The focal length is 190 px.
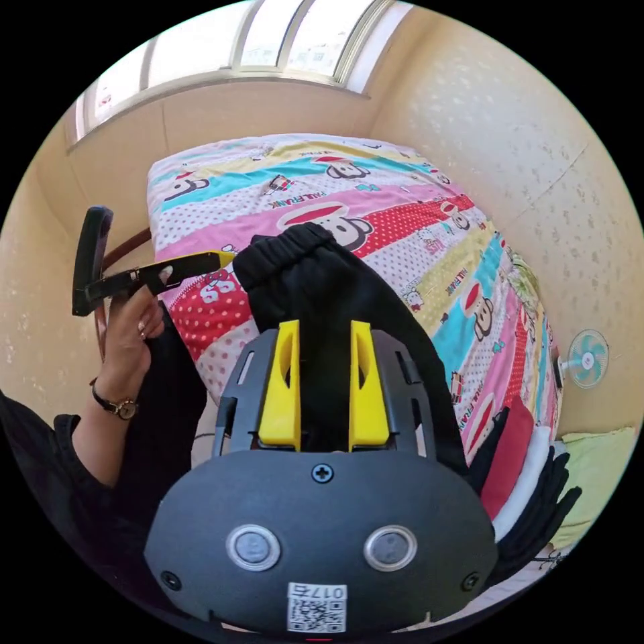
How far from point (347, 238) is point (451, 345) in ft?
1.27

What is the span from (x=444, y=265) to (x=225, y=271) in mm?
630

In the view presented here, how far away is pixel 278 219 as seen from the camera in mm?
401

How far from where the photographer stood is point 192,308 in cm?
28.7

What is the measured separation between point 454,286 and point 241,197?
680 millimetres

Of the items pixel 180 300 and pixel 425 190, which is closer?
pixel 180 300

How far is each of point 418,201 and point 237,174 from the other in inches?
28.61

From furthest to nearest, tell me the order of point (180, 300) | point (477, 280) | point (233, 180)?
point (477, 280) → point (233, 180) → point (180, 300)

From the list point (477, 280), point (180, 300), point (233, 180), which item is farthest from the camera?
point (477, 280)

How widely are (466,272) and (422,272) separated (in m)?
0.27

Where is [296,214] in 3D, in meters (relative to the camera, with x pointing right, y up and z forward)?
(-0.067, 0.289, 0.423)

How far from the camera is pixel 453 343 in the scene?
1.424 feet

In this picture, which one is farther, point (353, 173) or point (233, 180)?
point (353, 173)

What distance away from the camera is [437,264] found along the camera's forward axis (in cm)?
51.5

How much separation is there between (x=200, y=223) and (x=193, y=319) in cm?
23.4

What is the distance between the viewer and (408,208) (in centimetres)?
59.3

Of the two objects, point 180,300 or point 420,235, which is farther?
point 420,235

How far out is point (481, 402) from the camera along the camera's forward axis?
414mm

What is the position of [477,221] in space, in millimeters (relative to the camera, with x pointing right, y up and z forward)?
(1008, 703, 860)

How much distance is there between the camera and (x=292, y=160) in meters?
0.52

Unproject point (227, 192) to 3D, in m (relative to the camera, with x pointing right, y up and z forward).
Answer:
(-0.261, 0.367, 0.392)

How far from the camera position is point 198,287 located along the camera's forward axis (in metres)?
0.29

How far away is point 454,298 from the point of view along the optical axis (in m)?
0.49
